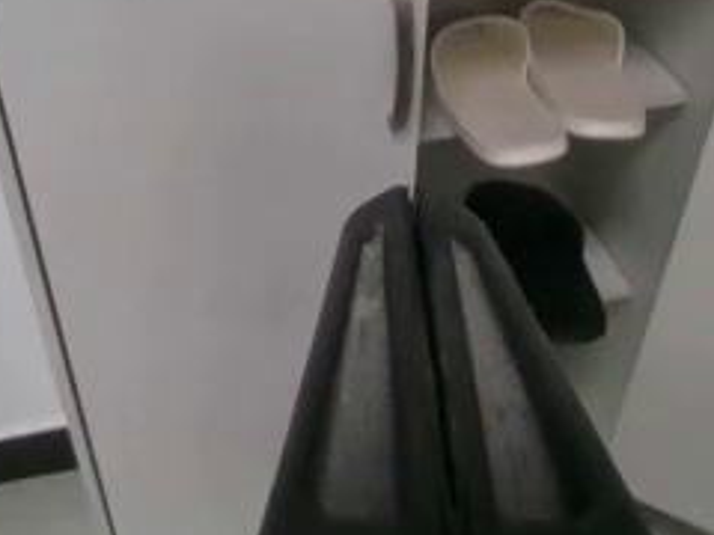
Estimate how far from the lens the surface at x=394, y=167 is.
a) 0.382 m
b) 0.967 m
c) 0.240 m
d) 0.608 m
d) 0.608 m
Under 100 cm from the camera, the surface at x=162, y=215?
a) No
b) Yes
b) Yes
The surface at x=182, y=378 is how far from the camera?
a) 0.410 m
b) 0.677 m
b) 0.677 m
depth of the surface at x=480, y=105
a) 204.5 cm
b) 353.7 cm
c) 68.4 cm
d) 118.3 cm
c) 68.4 cm
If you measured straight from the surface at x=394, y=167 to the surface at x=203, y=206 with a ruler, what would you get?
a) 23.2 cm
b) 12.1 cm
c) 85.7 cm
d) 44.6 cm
b) 12.1 cm
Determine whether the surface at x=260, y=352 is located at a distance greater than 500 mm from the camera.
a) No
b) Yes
b) Yes
